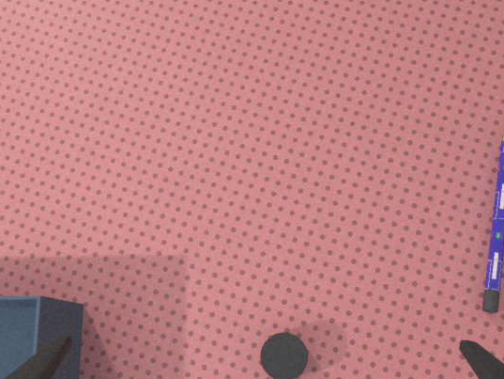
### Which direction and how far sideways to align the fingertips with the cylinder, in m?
0.015 m right.

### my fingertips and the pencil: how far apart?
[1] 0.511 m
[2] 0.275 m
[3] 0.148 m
[2] 0.275 m

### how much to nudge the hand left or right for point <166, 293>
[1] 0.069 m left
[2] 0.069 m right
[1] 0.069 m left

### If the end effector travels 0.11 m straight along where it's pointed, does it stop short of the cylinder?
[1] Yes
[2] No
[1] Yes

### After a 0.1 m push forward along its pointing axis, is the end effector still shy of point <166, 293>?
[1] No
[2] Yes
[2] Yes

